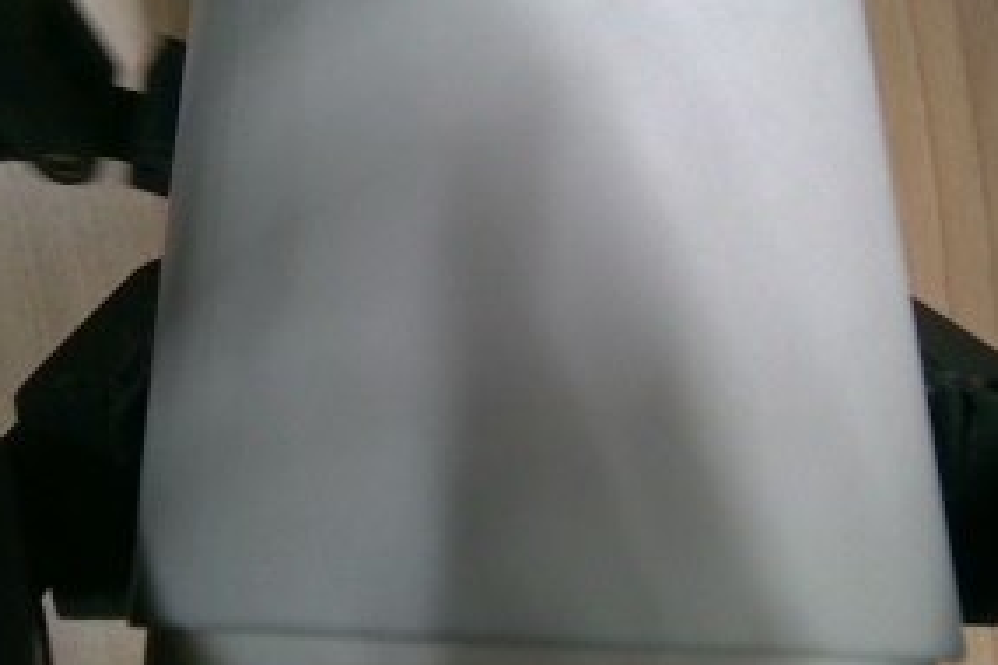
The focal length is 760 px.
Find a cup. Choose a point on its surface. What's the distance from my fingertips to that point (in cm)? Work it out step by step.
Where the fingertips would meet: pixel (489, 292), depth ~ 11.2 cm
Cup: pixel (530, 232), depth ~ 5.7 cm
Ahead = object depth - fingertip depth = 5.7 - 11.2 = -5.5 cm
Right of the fingertips ~ -0.1 cm
Down from the fingertips ~ -0.8 cm
Straight-line distance = sqrt(ahead**2 + right**2 + down**2) = sqrt((-5.5)**2 + (-0.1)**2 + (-0.8)**2) = 5.6 cm
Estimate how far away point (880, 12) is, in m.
0.166
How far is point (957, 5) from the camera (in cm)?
16.6
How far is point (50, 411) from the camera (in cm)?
6.6
